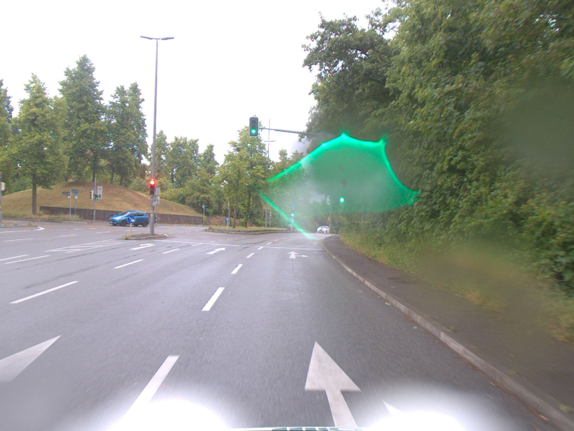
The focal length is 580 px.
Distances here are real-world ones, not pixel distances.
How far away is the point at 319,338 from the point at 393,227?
1671 cm

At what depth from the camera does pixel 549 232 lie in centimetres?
923

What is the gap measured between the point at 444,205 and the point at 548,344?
8270 millimetres

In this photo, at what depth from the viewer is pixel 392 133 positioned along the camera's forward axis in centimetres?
1754

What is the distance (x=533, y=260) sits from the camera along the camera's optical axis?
31.5 feet

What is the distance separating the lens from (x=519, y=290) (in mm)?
8940

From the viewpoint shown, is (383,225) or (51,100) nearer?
(383,225)

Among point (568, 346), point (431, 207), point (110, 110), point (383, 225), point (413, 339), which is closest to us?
point (568, 346)

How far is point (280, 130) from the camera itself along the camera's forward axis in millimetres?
33279

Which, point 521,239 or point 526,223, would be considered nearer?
point 526,223

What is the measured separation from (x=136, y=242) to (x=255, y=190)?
34567 mm

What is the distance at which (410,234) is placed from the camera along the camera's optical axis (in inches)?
763

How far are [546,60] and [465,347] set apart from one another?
5420mm

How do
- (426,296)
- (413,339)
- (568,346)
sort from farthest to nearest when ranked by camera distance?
(426,296) → (413,339) → (568,346)

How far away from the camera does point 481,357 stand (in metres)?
6.20

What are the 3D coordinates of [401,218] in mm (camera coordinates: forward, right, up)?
(21894, 4347, -125)

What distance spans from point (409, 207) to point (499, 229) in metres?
7.53

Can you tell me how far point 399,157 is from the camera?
1681 centimetres

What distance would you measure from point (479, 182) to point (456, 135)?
3.63ft

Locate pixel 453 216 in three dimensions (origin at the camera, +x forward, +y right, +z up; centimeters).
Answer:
(1464, 421, -3)

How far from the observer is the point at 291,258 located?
850 inches

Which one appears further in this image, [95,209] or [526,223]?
[95,209]

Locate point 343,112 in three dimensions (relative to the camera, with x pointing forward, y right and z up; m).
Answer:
(21.55, 2.12, 3.65)
